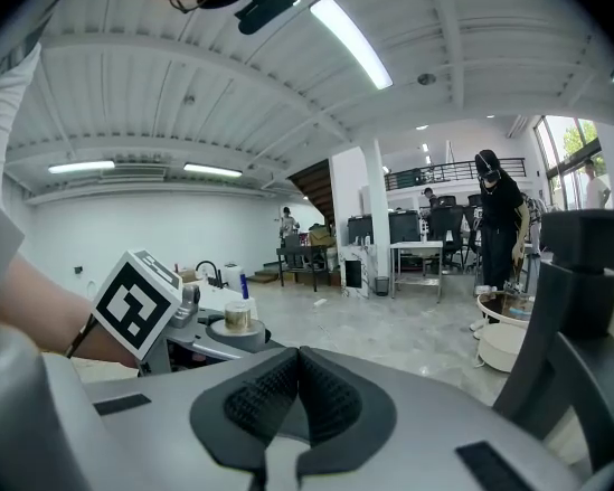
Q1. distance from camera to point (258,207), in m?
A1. 5.32 m.

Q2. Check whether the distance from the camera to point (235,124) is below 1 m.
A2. No.

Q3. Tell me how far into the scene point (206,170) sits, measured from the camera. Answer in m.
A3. 2.94 m.

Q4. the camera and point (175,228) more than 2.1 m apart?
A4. Yes.

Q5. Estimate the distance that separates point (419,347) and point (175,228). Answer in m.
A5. 5.10 m.

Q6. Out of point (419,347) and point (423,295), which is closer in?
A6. Point (419,347).

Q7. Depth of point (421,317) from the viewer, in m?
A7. 1.77 m.

